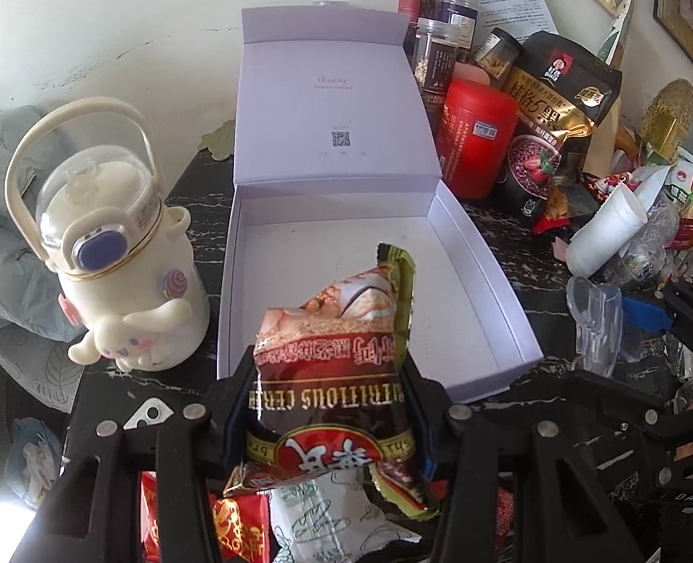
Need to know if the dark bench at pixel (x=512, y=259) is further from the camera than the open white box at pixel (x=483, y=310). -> yes
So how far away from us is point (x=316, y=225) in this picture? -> Its depth is about 33.5 centimetres.
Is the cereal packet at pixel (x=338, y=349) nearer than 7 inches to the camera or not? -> yes
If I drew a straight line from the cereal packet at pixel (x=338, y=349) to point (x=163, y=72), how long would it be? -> 64.3 centimetres or so.
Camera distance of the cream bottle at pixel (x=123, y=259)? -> The camera is 12.9 centimetres from the cream bottle at pixel (x=123, y=259).
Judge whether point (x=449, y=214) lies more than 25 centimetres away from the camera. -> yes
